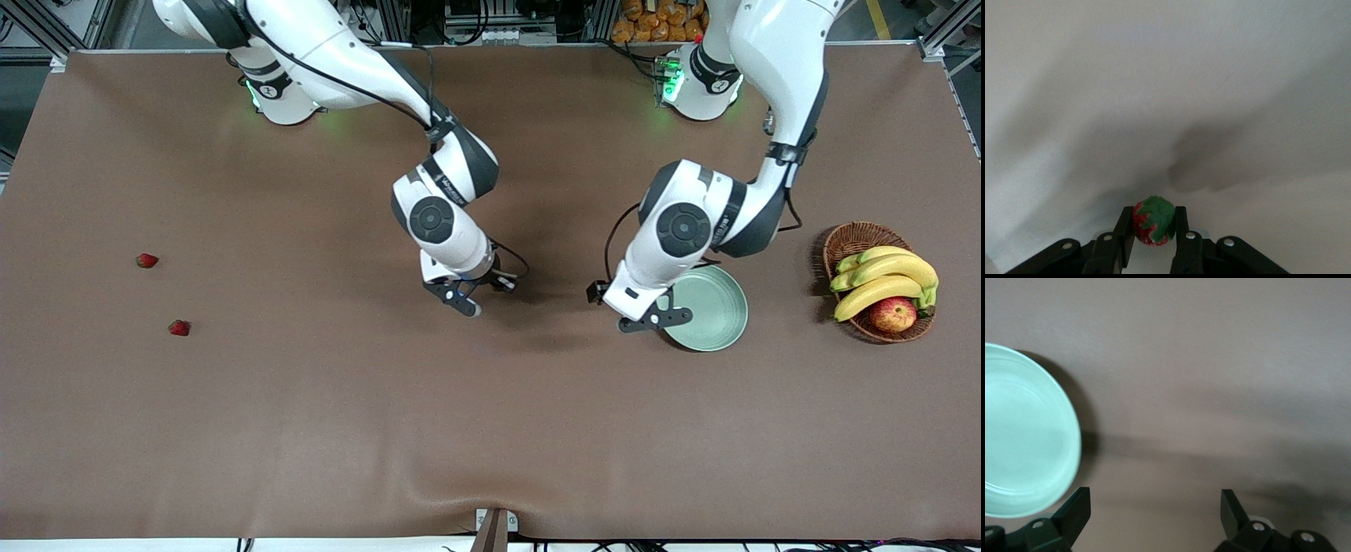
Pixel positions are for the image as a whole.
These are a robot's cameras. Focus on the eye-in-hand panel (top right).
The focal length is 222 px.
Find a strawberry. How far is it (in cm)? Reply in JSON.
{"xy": [1154, 222], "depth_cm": 14.1}
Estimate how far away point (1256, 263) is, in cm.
9.3
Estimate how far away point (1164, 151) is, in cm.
19.0
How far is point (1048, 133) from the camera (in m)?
0.204
